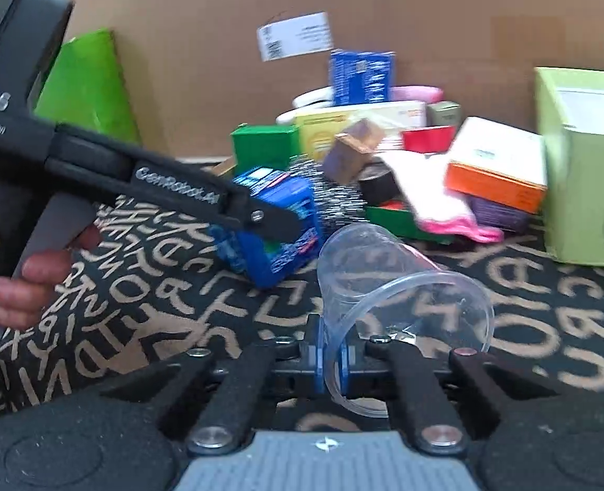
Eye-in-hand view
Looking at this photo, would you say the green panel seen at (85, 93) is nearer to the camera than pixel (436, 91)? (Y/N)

N

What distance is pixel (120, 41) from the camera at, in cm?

That's 46.1 centimeters.

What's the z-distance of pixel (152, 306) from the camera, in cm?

It's 24.4 centimeters away.

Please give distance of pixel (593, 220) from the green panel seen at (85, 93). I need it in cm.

approx 57.4 centimeters

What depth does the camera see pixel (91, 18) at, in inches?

Approximately 18.0 inches.

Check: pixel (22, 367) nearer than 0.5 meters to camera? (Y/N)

Y

